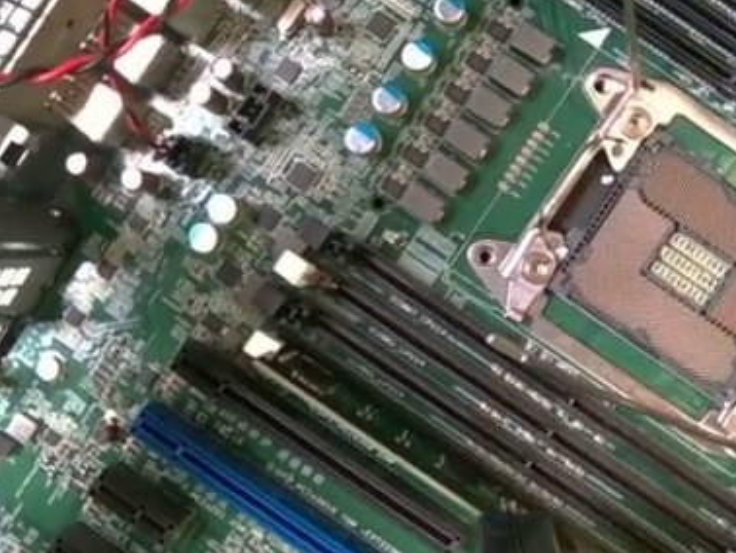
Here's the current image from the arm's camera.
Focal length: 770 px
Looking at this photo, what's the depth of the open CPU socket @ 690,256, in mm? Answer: Somewhere near 199 mm.
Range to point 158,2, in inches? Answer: Looks like 7.4 in.
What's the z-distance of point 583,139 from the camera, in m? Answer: About 0.202 m from the camera.
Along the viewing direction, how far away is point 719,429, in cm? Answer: Maybe 19.8 cm.
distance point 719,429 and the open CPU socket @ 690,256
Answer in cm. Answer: roughly 4.8 cm
